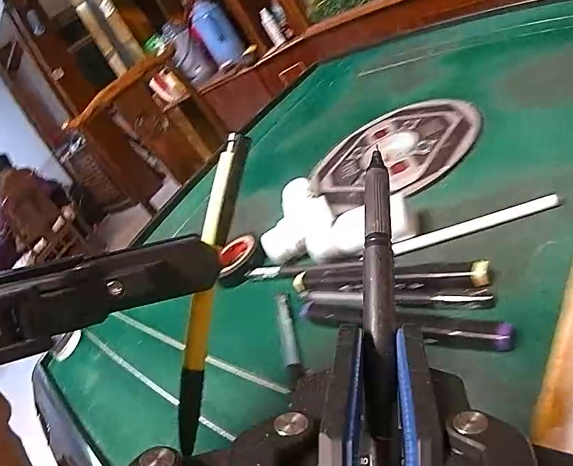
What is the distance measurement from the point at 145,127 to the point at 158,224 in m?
0.781

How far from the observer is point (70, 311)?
120 millimetres

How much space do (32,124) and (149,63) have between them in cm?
402.3

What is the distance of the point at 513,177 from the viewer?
0.293 meters

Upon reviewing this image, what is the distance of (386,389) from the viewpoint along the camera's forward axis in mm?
106

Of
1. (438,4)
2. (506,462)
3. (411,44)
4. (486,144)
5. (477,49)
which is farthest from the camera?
(438,4)

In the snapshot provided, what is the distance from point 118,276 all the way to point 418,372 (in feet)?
0.314

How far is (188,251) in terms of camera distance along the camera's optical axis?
0.487ft

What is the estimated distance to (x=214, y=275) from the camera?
0.153 meters

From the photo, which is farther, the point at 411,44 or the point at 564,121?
the point at 411,44

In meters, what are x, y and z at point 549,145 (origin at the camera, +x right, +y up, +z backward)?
(0.204, 0.070, -0.293)

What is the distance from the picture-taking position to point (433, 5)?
1.236 meters

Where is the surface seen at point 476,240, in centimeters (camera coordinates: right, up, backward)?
(12.5, -0.5, -27.0)

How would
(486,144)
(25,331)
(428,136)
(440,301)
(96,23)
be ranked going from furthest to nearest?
1. (96,23)
2. (428,136)
3. (486,144)
4. (440,301)
5. (25,331)

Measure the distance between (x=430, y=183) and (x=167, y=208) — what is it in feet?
1.547

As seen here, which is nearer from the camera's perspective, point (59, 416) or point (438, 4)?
point (59, 416)

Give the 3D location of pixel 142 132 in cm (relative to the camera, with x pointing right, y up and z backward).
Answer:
(-48.1, 31.8, -134.3)

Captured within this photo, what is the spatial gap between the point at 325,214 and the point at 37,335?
266mm

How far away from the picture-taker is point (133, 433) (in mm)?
327

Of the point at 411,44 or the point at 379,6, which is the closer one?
the point at 411,44

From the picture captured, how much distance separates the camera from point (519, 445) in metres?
0.064

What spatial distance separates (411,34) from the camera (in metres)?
0.725

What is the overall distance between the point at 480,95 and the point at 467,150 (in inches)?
4.42
